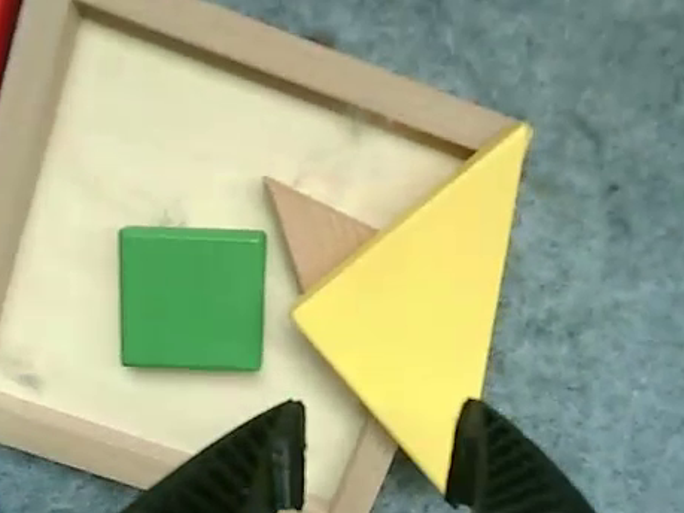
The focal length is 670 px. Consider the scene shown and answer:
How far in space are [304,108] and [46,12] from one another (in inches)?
2.45

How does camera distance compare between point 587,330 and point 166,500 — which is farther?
point 587,330

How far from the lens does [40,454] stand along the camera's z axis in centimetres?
17.8

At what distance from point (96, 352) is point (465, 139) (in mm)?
110

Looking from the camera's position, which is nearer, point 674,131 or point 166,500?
point 166,500

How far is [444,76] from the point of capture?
0.168m

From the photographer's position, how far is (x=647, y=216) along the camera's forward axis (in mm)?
172

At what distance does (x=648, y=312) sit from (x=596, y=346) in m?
0.016

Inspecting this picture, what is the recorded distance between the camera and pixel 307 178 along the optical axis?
0.559 ft

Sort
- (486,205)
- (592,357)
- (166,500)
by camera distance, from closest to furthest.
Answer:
(166,500) < (486,205) < (592,357)

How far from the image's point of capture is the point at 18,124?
0.163 m

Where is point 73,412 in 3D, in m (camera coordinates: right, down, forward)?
(-0.073, 0.042, 0.182)

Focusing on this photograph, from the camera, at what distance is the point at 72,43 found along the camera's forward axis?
0.165 m

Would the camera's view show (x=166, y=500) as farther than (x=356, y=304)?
No

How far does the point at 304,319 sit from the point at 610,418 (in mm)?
90

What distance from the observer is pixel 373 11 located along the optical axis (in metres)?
0.165

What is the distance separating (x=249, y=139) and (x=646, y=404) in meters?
0.127

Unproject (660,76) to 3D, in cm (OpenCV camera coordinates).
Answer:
(7.8, -4.4, 16.7)

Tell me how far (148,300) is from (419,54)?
90 mm

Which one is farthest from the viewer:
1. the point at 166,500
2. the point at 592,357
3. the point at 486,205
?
the point at 592,357

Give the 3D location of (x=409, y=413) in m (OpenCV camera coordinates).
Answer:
(0.017, 0.040, 0.168)

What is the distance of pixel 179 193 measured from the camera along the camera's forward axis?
0.564 ft

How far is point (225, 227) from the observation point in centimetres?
17.3
